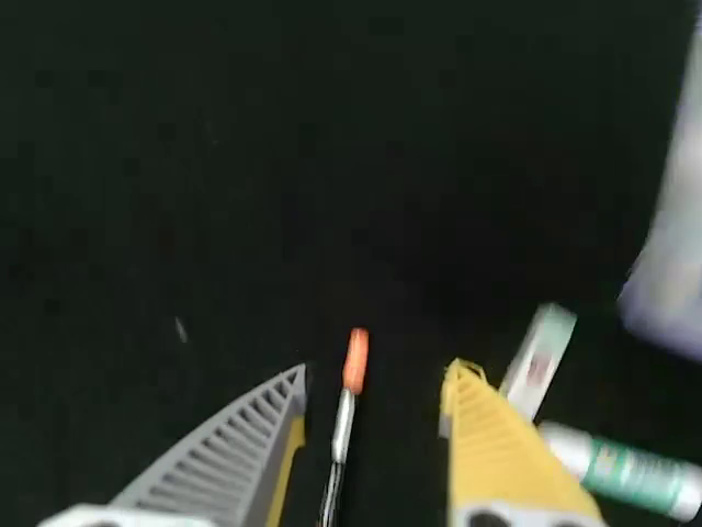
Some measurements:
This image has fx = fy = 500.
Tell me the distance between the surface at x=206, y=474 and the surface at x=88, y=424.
7.9 inches
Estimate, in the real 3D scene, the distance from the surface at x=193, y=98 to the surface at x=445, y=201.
6.1 inches
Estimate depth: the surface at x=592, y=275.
11.3 inches
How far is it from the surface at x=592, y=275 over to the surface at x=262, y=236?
7.4 inches
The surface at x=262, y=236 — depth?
10.7 inches
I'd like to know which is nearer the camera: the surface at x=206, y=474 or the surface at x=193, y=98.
the surface at x=206, y=474
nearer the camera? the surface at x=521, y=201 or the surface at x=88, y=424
the surface at x=88, y=424
